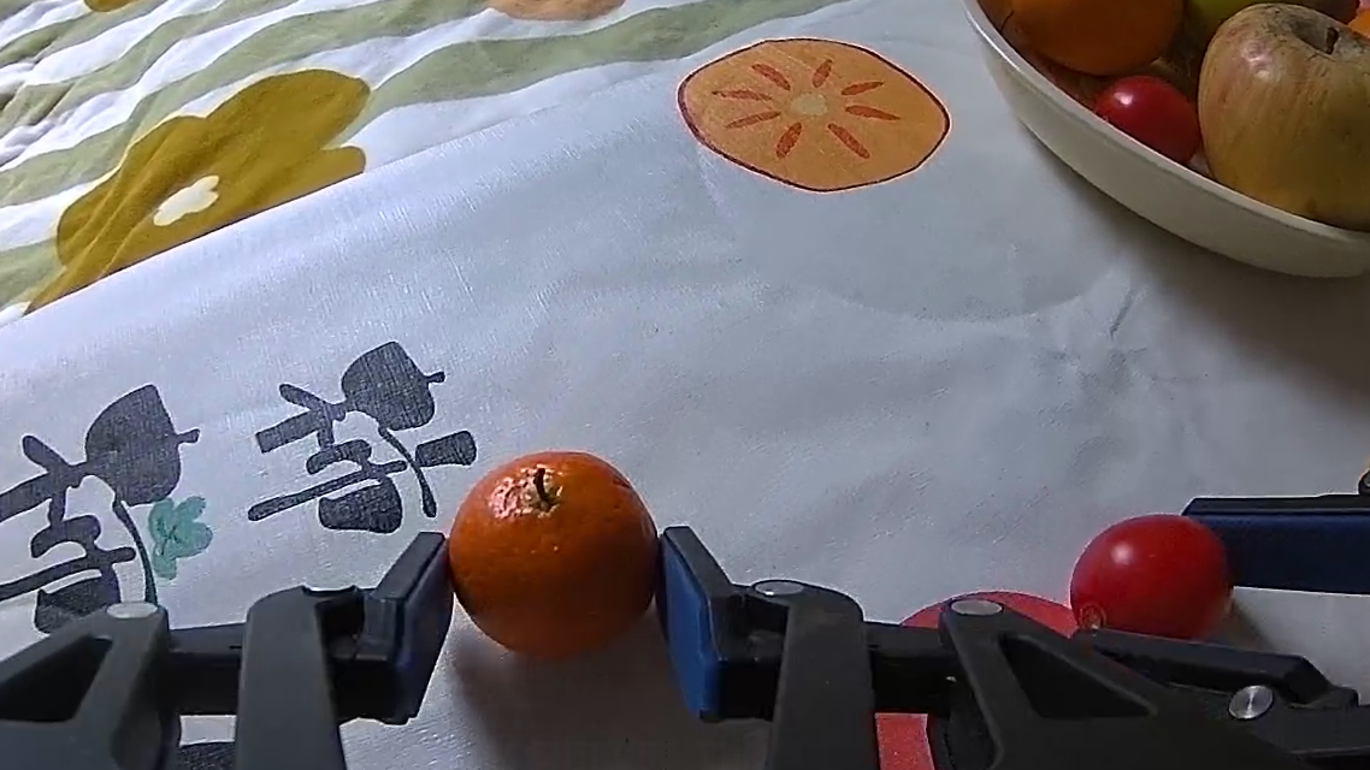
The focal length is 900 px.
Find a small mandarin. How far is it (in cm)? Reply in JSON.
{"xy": [550, 549], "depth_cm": 13.6}
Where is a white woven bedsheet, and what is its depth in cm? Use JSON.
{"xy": [692, 333], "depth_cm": 21.1}
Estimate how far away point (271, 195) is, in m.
0.552
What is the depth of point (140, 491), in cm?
19.6
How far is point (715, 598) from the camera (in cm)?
11.3
